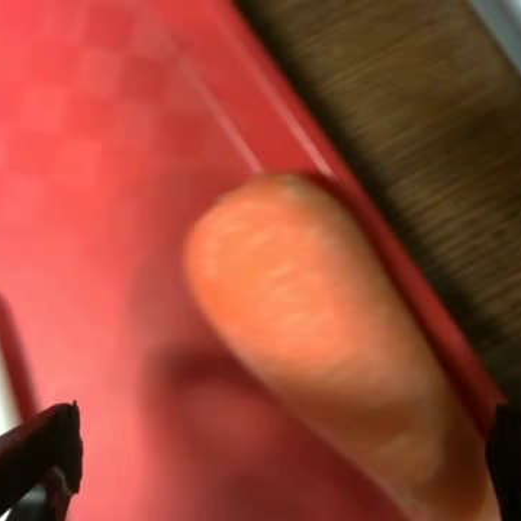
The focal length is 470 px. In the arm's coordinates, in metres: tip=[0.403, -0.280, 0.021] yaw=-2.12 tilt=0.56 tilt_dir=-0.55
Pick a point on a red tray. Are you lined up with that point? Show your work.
Red tray: at (47, 124)
Where the gripper would land: (283, 404)
Offset right in the image ≈ -0.063 m
Offset up in the image ≈ 0.073 m
Image right, in the arm's axes = (cos(yaw), sin(yaw)) = (cos(-2.12), sin(-2.12)) = (-0.522, -0.853)
Image up, in the arm's axes = (-sin(yaw), cos(yaw)) = (0.853, -0.522)
Move = offset right × image right + offset up × image up = -0.063 × (-0.522, -0.853) + 0.073 × (0.853, -0.522) = (0.095, 0.016) m
New position = tip + move = (0.403, -0.280) + (0.095, 0.016) = (0.498, -0.264) m
Length of the move = √(0.095² + 0.016²) = 0.096 m
Lined up (within 0.02 m)? 0.096 ≥ 0.02, so no
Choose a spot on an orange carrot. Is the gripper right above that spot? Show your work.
Orange carrot: at (298, 298)
Where the gripper would land: (283, 404)
Offset right in the image ≈ 0.003 m
Offset up in the image ≈ 0.026 m
Image right, in the arm's axes = (cos(yaw), sin(yaw)) = (cos(-2.12), sin(-2.12)) = (-0.522, -0.853)
Image up, in the arm's axes = (-sin(yaw), cos(yaw)) = (0.853, -0.522)
Move = offset right × image right + offset up × image up = 0.003 × (-0.522, -0.853) + 0.026 × (0.853, -0.522) = (0.021, -0.016) m
New position = tip + move = (0.403, -0.280) + (0.021, -0.016) = (0.424, -0.296) m
Length of the move = √(0.021² + (-0.016)²) = 0.026 m
Lined up (within 0.02 m)? 0.026 ≥ 0.02, so no
